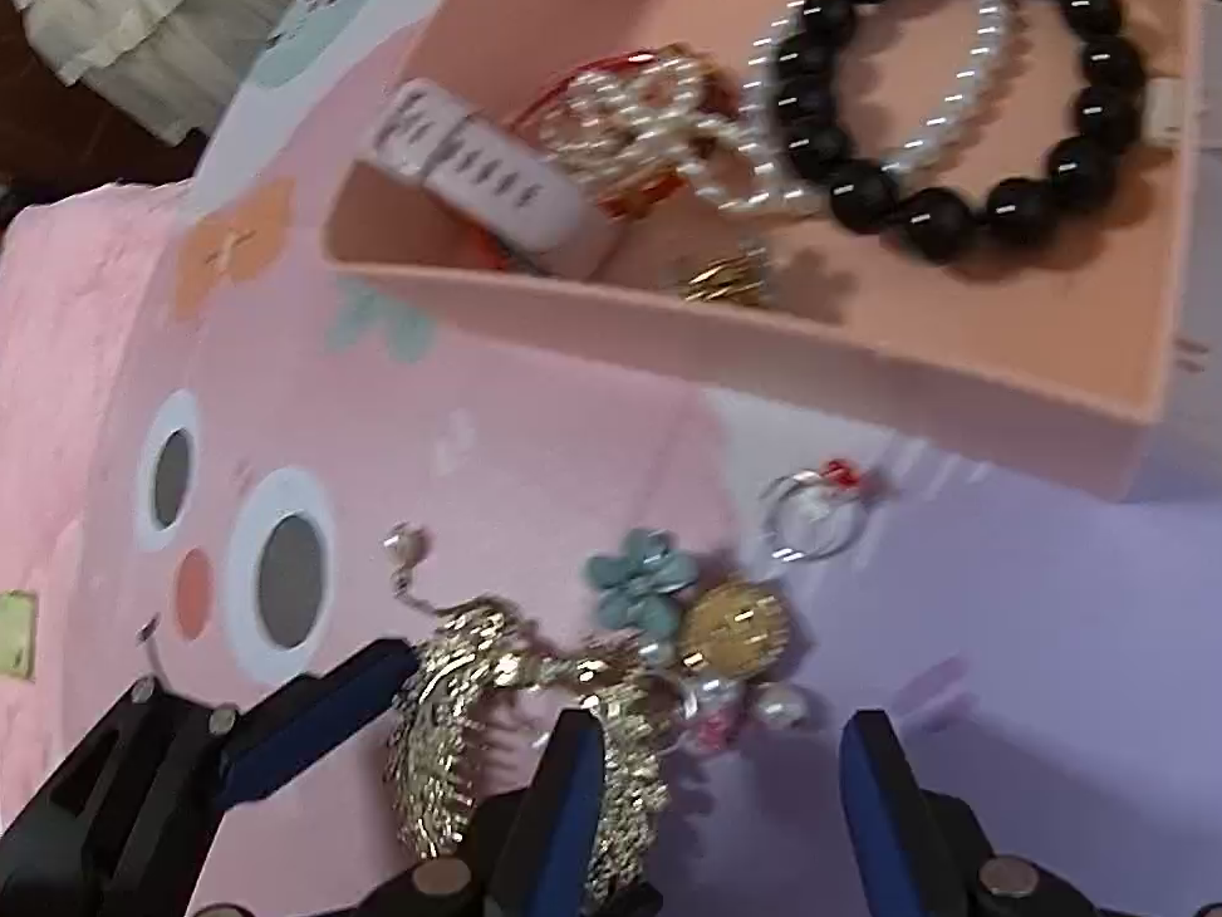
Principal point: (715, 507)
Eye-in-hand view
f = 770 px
Question: Relative to the camera, what is the 3D location of the round gold pendant? Give three values in centimeters along the axes x right, y down, z forward.
Answer: (0.2, 1.8, 14.2)

